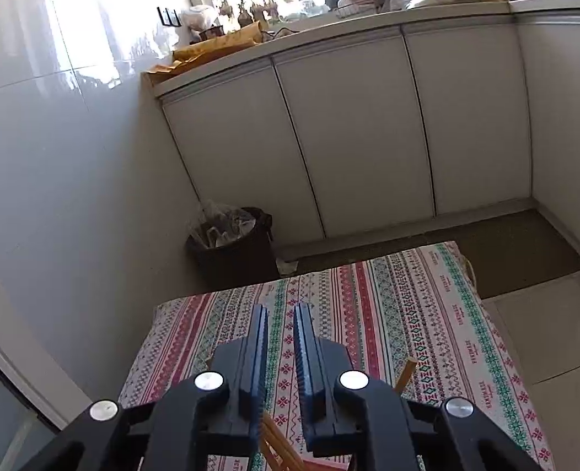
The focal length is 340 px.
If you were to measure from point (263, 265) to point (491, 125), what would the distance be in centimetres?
87.0

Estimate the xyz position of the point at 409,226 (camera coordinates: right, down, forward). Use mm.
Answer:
(423, -31, 1154)

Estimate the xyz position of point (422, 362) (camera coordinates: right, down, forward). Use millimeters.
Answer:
(178, 170, 409)

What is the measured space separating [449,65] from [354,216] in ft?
1.960

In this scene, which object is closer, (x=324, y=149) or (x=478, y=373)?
(x=478, y=373)

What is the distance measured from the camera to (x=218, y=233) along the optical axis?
3.566 ft

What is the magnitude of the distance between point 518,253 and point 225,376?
1.134 meters

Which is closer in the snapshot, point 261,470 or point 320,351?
point 320,351

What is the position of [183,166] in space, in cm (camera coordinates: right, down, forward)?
(-36.4, -23.7, 111.5)

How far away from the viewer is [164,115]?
103.1 centimetres

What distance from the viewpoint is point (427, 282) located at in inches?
20.94

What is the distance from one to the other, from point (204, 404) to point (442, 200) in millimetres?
1167

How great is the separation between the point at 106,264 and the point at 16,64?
498 millimetres

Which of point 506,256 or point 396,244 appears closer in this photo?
point 506,256

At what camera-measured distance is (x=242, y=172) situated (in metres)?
1.109

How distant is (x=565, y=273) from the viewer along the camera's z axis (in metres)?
0.775

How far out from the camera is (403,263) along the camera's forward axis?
1.938 feet

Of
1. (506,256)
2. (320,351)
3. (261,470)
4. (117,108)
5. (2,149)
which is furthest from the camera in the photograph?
(506,256)

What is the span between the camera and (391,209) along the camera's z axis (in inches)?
44.34

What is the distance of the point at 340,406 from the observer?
0.230ft

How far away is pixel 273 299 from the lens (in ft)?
2.010

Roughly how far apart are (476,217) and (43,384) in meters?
1.303

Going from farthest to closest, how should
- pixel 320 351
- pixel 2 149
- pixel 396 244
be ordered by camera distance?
pixel 396 244 → pixel 2 149 → pixel 320 351
